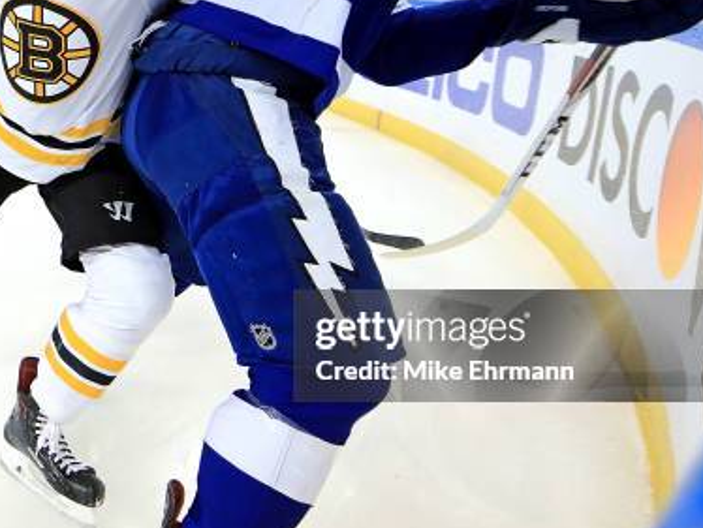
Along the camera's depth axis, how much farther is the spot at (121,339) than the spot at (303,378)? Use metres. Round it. 0.4 metres
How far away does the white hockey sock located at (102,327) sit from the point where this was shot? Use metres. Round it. 1.7 metres
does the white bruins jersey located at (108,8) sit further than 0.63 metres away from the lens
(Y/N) Y
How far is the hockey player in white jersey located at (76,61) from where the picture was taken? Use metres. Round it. 1.6 metres
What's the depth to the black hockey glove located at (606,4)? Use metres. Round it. 1.6 metres
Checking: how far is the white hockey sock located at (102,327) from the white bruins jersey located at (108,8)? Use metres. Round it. 0.6 metres
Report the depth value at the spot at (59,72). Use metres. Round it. 1.6 metres
